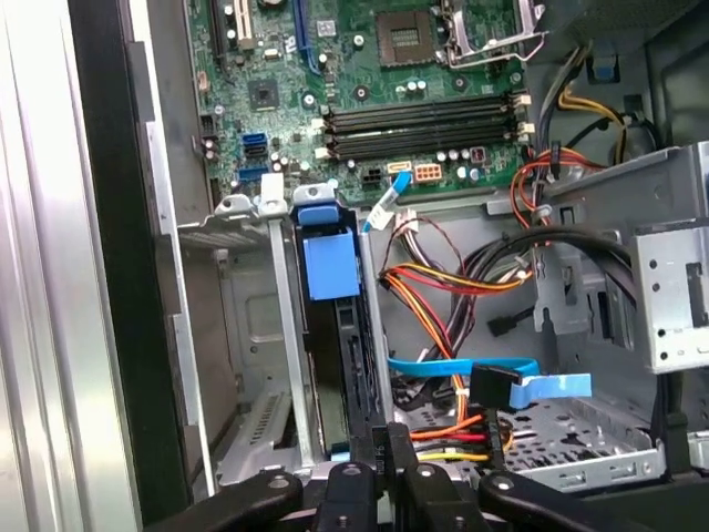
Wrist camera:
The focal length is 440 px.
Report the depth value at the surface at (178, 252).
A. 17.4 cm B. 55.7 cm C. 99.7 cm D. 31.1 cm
A.
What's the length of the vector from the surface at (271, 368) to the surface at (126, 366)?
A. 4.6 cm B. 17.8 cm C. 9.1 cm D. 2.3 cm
B.
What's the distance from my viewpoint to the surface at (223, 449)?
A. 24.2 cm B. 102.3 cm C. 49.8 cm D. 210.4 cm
A.
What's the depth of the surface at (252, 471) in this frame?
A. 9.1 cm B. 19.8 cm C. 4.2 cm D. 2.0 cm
B.
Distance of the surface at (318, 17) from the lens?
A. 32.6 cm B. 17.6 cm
A.
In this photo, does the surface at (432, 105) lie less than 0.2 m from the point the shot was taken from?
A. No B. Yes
A.
